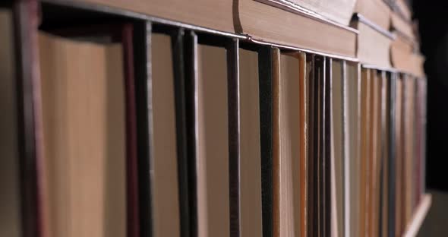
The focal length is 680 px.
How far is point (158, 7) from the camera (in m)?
0.439
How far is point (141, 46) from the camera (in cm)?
42.6
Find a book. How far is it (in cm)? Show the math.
Position in the image: (372, 43)
Edge pixels: (358, 17), (387, 67)
Size in the image = √((387 - 358)² + (67 - 17)²) = 58 px
Actual size ≈ 6.3 cm
Depth = focal length × actual size / size in the image = 680 × 6.3 / 58 = 73.9 cm
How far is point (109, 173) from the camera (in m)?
0.423
